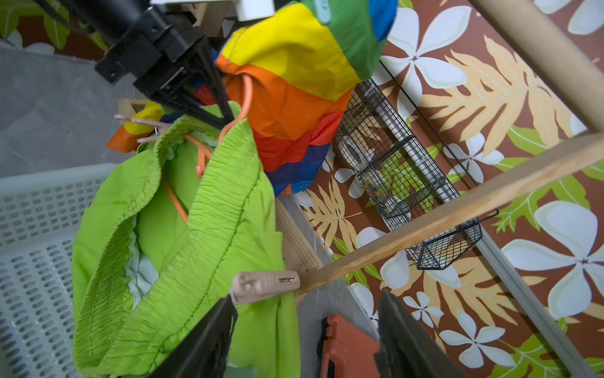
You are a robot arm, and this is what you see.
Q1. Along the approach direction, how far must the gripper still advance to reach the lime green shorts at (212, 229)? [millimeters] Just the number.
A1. 97

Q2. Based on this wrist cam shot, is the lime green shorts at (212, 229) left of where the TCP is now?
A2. Yes.

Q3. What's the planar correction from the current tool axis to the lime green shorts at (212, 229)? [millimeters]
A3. 87 to the left, then 31 down

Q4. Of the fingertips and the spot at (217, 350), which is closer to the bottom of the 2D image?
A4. The spot at (217, 350).

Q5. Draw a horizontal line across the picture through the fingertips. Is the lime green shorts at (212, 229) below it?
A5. No.

